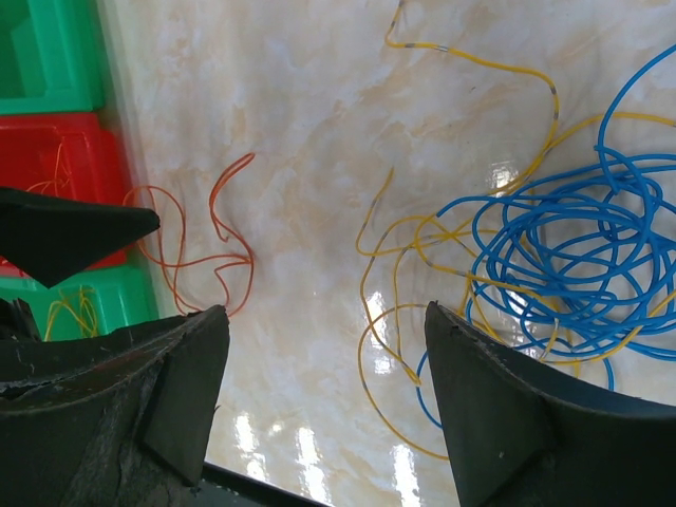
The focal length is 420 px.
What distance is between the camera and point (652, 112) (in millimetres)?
151

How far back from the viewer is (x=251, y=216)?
0.279m

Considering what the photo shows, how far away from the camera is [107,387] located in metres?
0.077

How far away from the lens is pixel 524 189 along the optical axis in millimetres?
181

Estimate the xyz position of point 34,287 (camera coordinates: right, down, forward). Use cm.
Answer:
(-23.7, 2.4, 32.0)

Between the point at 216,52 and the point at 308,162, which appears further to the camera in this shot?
the point at 216,52

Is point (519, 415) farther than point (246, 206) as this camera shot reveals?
No

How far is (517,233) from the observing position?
184mm

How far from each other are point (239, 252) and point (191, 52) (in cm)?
14.0

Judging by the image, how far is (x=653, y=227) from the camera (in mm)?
158

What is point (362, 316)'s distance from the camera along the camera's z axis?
0.245 m

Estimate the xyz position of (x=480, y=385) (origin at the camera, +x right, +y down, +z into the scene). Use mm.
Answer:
(33, 30, 96)

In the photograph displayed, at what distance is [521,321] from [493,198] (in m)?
0.059

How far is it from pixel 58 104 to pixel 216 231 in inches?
5.98

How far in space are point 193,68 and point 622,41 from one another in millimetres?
246

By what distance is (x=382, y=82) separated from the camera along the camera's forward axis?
0.679ft

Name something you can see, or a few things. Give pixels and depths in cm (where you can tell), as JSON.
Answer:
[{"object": "red bin", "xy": [53, 158], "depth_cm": 40.6}, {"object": "loose orange cable", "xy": [214, 195]}]

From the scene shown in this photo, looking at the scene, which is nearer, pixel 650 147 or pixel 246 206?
pixel 650 147
